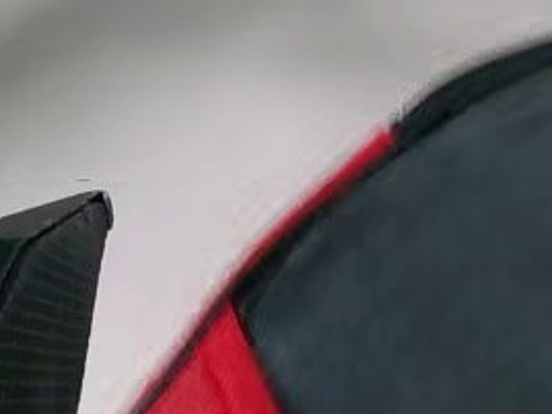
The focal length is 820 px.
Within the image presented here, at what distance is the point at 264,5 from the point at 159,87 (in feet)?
0.150

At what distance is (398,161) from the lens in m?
0.198

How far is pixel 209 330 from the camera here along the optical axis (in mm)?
178

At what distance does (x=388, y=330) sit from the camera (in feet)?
0.578

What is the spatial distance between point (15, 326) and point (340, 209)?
0.420 feet

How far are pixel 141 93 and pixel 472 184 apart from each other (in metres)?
0.124

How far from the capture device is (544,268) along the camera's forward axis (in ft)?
0.570

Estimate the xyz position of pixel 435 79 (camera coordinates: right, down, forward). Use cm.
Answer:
(4.6, -3.7, 23.2)

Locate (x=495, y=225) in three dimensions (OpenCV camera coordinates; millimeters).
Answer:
(49, 4, 183)

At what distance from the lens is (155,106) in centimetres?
26.3

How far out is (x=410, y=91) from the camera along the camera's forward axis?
233mm

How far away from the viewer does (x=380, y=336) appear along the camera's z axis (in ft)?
0.578

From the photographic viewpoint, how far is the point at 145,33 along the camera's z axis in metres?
0.285

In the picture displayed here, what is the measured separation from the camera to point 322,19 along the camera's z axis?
0.857 ft

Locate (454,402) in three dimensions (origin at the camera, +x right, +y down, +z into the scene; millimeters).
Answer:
(35, 38, 163)
